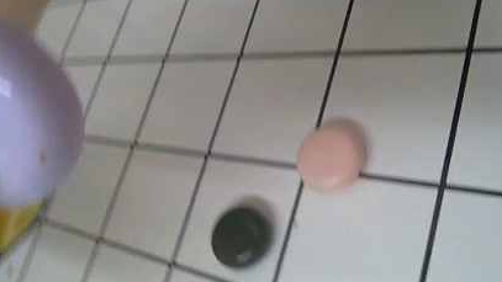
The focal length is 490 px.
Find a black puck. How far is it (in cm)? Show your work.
Location: (242, 232)
Edge pixels: (218, 260), (263, 215)
Span in pixels = sqrt((263 - 218)^2 + (260 - 215)^2) = 64 px
True span: about 4.8 cm
Distance = focal length * true span / span in pixels = 490 * 4.8 / 64 = 36.8 cm
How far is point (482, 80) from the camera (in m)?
0.324
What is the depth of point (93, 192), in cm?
50.9
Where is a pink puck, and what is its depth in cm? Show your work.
Location: (332, 152)
Edge pixels: (299, 174), (361, 143)
Span in pixels = sqrt((361 - 299)^2 + (174 - 143)^2) = 69 px
True span: about 4.9 cm
Distance = focal length * true span / span in pixels = 490 * 4.9 / 69 = 34.8 cm
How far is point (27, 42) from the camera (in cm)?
11.0
